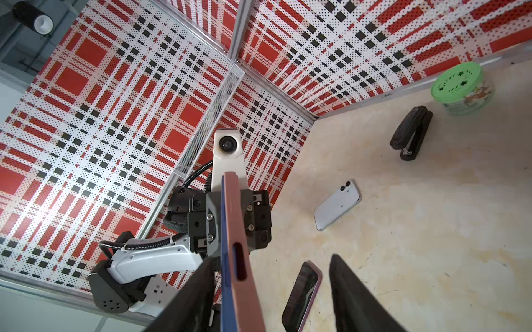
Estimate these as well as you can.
Were the photo reflected across its horizontal midline, where would the black stapler end up, left or right?
Right.
If the photo is cropped starting at the upper edge, would the black stapler be removed before the white phone?
Yes.
Viewing this photo on a small screen that starts at the top and scrolls down, which of the white phone or the black stapler comes into view last?
The white phone.
